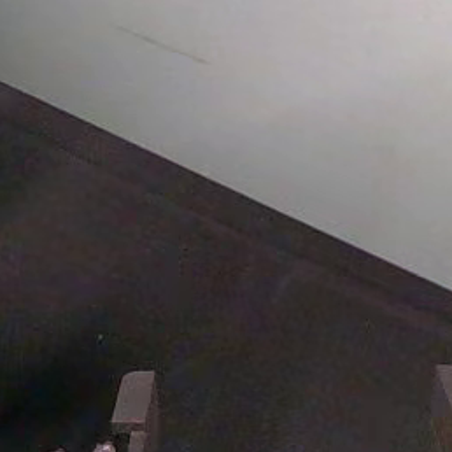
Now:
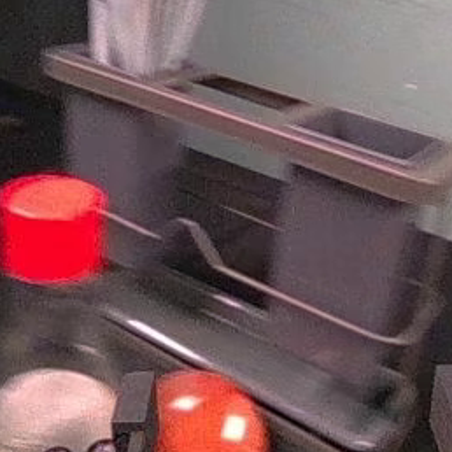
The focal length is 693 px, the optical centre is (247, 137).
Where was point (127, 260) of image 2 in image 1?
out of view
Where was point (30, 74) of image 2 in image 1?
out of view
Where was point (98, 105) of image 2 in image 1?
out of view
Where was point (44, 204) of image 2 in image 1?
out of view
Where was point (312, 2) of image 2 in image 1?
out of view
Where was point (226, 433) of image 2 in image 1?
out of view
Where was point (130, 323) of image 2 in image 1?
out of view
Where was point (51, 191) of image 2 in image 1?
out of view
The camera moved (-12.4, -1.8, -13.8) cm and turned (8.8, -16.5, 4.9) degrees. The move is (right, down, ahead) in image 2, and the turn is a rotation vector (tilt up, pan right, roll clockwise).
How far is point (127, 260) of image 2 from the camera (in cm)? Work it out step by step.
Same point in image 1: out of view, so can't triangulate
Depth ≈ 40.9 cm
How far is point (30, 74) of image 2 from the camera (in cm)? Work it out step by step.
Same point in image 1: out of view, so can't triangulate
Depth ≈ 102.8 cm
